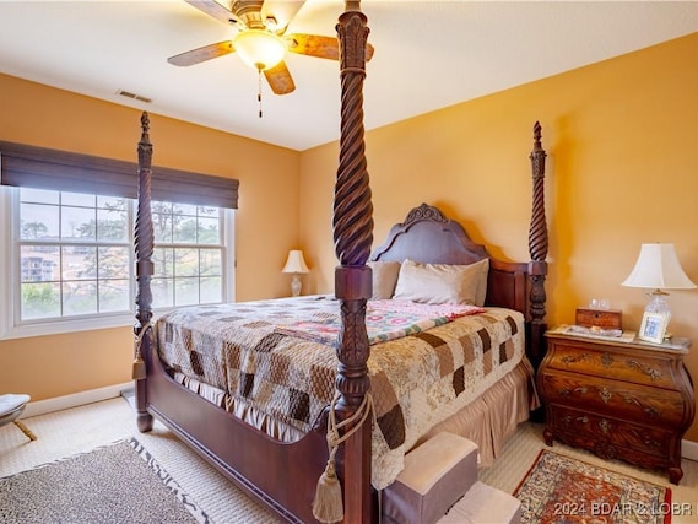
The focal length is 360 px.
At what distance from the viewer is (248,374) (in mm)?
1675

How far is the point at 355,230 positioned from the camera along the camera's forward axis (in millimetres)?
1116

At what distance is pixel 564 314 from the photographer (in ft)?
9.25

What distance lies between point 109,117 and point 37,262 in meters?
1.38

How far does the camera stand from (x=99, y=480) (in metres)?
1.96

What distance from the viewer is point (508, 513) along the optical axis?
136 centimetres

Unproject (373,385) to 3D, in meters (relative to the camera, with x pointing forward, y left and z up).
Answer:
(1.32, -0.09, -0.45)

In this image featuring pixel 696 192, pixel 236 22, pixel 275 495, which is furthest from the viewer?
pixel 696 192

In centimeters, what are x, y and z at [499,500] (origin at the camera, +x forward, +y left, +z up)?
(142, -58, -92)

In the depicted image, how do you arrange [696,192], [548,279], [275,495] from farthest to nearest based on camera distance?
[548,279], [696,192], [275,495]

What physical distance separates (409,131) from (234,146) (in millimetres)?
1947

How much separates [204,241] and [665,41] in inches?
162

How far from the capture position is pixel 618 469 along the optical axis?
2175 millimetres

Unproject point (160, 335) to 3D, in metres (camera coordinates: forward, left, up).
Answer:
(2.39, 1.26, -0.49)

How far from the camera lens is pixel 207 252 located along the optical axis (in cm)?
397

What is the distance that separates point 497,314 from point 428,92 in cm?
193

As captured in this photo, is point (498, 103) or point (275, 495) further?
point (498, 103)

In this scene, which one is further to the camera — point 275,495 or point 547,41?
point 547,41

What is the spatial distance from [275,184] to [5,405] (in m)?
3.23

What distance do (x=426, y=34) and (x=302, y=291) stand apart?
3.34 meters

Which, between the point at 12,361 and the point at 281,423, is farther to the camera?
the point at 12,361

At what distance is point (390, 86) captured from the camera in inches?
118

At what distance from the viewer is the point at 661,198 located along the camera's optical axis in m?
2.43
